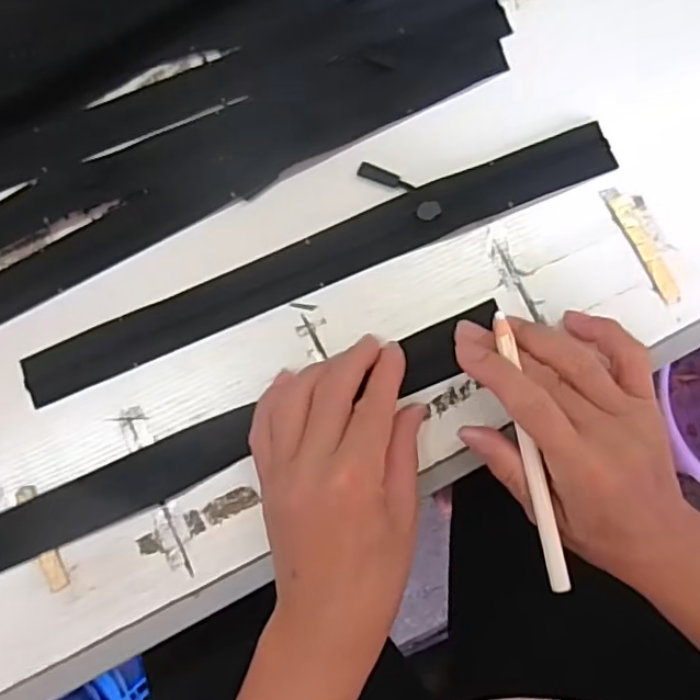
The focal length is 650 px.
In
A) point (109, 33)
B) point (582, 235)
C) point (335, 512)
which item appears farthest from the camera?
point (109, 33)

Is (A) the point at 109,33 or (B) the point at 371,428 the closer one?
(B) the point at 371,428

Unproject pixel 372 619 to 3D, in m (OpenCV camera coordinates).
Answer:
(0.010, 0.124, 0.300)

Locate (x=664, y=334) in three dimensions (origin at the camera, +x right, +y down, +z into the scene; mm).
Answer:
(170, -9, 353)

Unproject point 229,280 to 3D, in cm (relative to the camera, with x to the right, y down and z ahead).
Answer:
(-6.9, -4.0, 37.7)

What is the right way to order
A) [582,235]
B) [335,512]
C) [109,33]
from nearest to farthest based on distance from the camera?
1. [335,512]
2. [582,235]
3. [109,33]

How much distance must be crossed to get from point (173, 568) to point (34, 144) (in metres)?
0.26

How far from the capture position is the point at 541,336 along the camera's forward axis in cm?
33.2

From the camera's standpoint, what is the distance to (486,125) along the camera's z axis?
37.2 cm

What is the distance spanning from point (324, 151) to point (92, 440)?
8.29 inches

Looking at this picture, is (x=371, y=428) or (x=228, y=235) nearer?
(x=371, y=428)

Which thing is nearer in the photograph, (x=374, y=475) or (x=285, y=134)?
(x=374, y=475)

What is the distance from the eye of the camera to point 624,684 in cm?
45.3

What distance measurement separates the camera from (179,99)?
0.40 metres

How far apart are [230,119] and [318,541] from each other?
0.823ft

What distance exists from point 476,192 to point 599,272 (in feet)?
0.27

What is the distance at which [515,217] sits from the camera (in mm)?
367

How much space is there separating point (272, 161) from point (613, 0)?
221mm

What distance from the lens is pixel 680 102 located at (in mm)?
371

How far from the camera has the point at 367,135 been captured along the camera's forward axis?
1.240 feet

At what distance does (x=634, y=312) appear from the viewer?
1.164 feet

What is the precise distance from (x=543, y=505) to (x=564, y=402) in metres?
0.05

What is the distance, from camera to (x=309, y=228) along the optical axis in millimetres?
374
